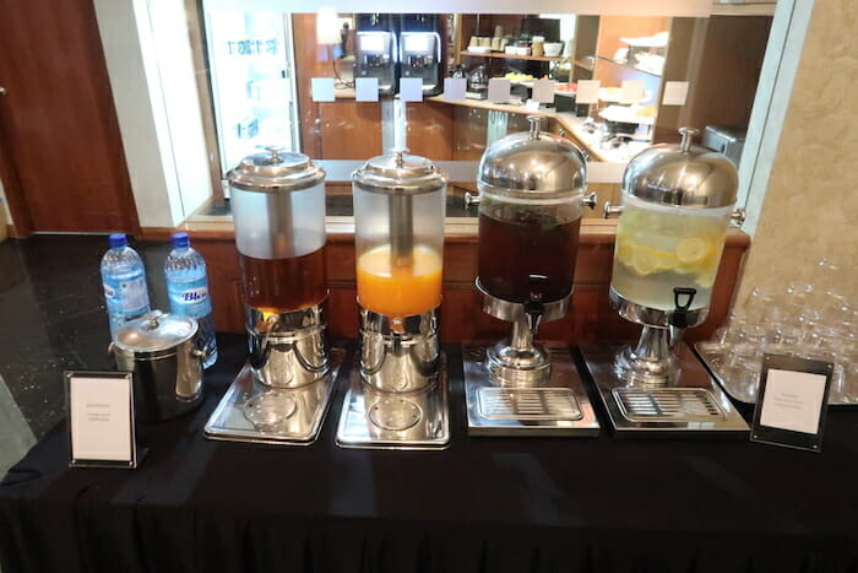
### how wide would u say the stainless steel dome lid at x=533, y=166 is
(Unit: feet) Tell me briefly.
Close to 0.6 ft.

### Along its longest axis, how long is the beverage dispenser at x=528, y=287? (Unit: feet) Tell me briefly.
It's about 1.9 ft long.

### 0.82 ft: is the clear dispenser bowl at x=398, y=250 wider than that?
no

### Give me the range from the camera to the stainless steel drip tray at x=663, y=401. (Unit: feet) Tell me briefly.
It's roughly 4.9 ft from the lens.

